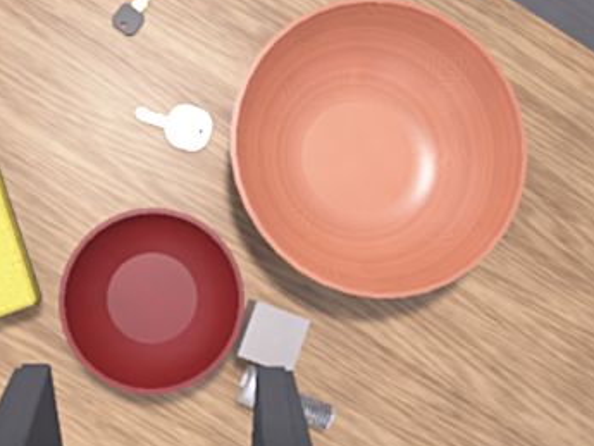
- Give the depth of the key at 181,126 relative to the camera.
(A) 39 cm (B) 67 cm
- A
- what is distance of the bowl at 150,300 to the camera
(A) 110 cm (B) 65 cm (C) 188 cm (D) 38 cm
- D
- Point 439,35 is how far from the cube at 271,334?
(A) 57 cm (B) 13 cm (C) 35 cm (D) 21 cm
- D
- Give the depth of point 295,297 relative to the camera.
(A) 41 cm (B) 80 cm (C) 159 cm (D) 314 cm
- A
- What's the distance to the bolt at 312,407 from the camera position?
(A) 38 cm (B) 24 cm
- A
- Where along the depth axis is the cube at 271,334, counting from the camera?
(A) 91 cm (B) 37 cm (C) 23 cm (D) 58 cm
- B
